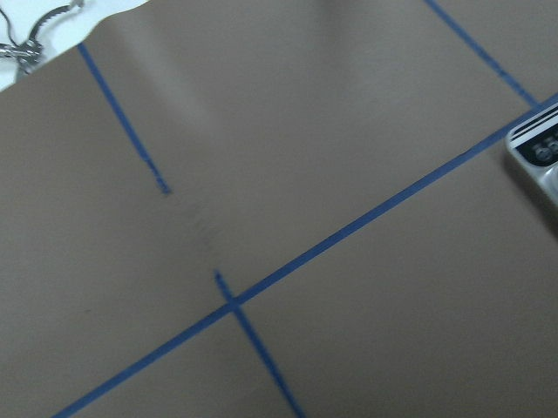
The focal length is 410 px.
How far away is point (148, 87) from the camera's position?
50.5 cm

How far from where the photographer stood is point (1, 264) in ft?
1.538

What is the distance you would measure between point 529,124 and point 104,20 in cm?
53.0

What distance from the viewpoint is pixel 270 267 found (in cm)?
43.2

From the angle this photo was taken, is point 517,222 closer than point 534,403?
No

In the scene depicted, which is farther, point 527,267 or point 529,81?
point 529,81

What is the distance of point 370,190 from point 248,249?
0.486ft

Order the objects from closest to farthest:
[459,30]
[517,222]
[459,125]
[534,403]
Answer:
[534,403] → [517,222] → [459,125] → [459,30]

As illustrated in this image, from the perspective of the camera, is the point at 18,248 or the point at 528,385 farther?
the point at 18,248

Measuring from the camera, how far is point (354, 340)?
1.328ft

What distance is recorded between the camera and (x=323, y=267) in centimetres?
42.6

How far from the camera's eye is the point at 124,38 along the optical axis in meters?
0.526

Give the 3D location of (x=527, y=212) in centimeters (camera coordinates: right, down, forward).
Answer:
(25.4, 0.1, 41.5)

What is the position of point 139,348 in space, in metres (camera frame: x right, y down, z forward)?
(-0.148, 0.145, 0.427)

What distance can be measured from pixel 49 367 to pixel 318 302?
0.973 ft

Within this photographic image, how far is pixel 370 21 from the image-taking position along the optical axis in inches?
19.39

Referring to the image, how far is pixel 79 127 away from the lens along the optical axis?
50.2cm

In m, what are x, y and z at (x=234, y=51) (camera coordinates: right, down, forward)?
(-0.055, -0.198, 0.503)

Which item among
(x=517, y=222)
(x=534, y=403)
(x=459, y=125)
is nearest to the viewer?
(x=534, y=403)

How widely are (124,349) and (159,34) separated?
0.386 metres

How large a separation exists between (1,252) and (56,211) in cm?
7.9

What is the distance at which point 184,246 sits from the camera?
0.449 meters

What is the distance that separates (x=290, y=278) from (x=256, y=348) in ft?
0.260
